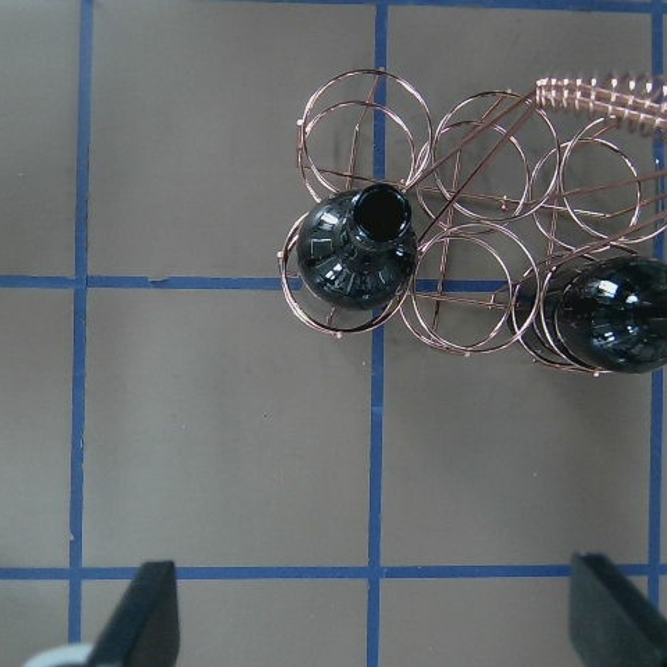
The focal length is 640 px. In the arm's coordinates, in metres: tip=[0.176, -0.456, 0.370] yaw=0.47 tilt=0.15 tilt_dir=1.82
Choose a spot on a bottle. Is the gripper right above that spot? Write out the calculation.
Bottle: at (621, 313)
Spot straight below the gripper: (323, 428)
Error right in the picture ≈ 0.165 m
Error up in the picture ≈ 0.079 m
Picture right, in the arm's axes = (cos(yaw), sin(yaw)) = (cos(0.47), sin(0.47)) = (0.892, 0.453)
Picture up, in the arm's axes = (-sin(yaw), cos(yaw)) = (-0.453, 0.892)
Move = error right × picture right + error up × picture up = 0.165 × (0.892, 0.453) + 0.079 × (-0.453, 0.892) = (0.111, 0.145) m
Target = tip + move = (0.176, -0.456) + (0.111, 0.145) = (0.287, -0.311) m
Distance to move = √(0.111² + 0.145²) = 0.183 m
Lined up (within 0.02 m)? 0.183 ≥ 0.02, so no
